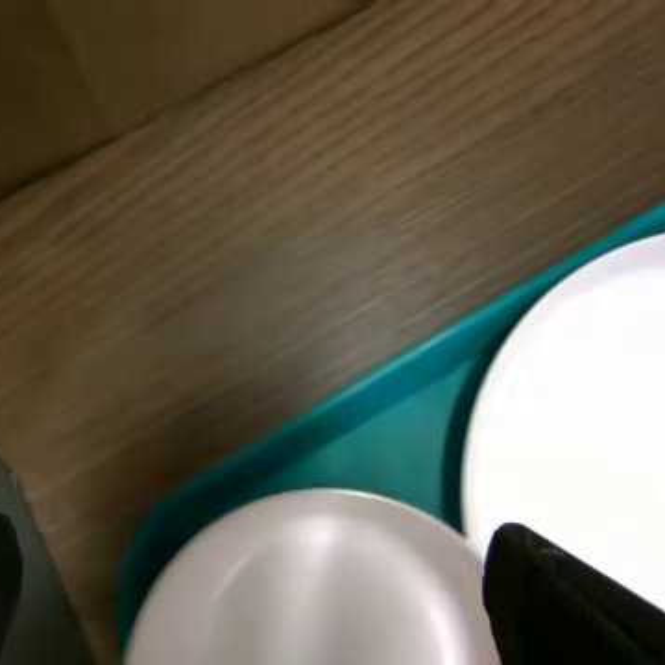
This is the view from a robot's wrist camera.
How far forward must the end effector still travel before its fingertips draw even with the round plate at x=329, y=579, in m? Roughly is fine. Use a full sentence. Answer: Depth-wise, along the approach, the round plate at x=329, y=579 lies in front of the fingers by 0.06 m.
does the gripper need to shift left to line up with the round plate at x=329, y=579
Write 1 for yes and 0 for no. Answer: 0
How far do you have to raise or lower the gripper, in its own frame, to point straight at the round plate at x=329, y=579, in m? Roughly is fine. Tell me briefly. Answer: Go 0.07 m down.
